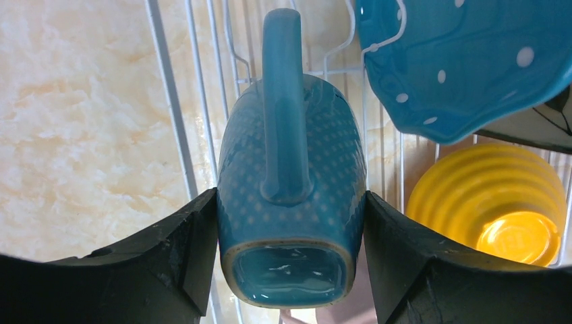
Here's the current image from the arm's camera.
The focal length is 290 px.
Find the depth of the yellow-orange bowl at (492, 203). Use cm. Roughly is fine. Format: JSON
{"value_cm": 21}
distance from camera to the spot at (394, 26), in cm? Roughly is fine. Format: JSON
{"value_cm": 19}
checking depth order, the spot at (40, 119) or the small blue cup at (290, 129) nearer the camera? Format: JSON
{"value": "small blue cup at (290, 129)"}
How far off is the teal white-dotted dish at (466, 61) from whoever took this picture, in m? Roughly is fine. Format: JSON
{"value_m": 0.13}
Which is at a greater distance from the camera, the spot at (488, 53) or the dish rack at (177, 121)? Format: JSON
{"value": "dish rack at (177, 121)"}
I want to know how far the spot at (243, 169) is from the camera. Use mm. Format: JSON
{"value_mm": 114}
